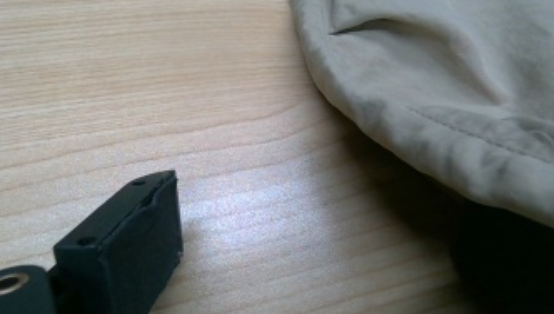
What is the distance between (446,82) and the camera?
0.115 metres

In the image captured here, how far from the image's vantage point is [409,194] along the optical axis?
113 mm

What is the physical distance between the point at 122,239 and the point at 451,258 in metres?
0.088

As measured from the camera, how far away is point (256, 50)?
14.4cm

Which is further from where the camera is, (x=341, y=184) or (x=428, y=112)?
(x=341, y=184)

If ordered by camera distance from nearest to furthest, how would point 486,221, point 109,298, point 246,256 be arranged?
1. point 109,298
2. point 486,221
3. point 246,256

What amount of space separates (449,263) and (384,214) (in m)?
0.023

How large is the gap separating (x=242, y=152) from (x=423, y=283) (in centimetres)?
6.7

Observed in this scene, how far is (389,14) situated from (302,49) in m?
0.033

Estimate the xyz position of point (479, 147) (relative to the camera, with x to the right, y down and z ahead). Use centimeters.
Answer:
(4.4, -0.2, 7.8)

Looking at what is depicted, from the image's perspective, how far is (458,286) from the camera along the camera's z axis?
9.8cm

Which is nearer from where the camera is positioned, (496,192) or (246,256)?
(496,192)

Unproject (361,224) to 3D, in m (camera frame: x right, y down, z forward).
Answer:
(0.025, 0.020, 0.107)

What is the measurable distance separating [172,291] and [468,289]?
81mm

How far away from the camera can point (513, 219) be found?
73 millimetres

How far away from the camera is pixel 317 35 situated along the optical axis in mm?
127

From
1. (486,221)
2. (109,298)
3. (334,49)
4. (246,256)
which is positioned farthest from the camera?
(334,49)

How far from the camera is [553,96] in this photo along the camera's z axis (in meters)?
0.105

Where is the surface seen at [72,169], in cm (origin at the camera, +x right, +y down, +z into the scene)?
(-6.4, 0.4, 11.4)

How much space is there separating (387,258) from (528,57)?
0.264 ft

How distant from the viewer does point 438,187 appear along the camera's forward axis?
11.4 cm

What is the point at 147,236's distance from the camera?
73mm
